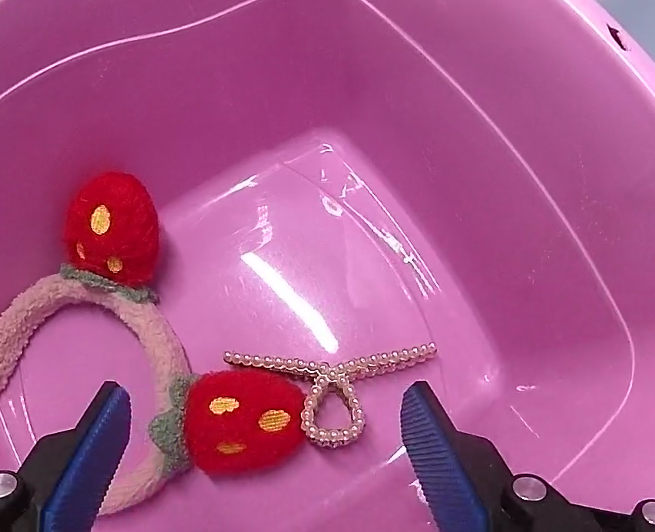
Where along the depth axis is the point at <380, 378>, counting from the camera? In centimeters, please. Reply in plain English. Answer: The point at <380, 378> appears at a camera distance of 25.7 centimeters.
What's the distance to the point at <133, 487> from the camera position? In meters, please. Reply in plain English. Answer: The range from the camera to the point at <133, 487> is 0.219 meters.
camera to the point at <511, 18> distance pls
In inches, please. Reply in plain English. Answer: The point at <511, 18> appears at a camera distance of 4.8 inches.
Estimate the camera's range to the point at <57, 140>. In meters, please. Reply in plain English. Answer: The estimated depth of the point at <57, 140> from the camera is 0.183 meters.
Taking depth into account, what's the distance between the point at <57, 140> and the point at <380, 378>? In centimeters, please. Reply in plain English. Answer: The distance separating the point at <57, 140> and the point at <380, 378> is roughly 20.7 centimeters.
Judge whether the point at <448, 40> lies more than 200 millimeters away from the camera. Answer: No.
